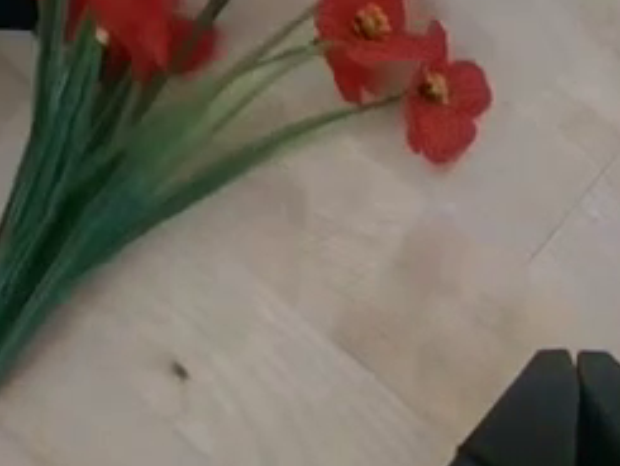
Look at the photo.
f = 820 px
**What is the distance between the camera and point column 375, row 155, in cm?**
23.7

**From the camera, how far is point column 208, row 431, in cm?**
24.2

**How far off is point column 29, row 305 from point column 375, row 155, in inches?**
4.2

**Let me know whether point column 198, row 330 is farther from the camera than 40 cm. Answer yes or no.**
no

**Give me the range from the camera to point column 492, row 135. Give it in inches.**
8.9

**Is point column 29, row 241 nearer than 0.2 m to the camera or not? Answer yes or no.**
no

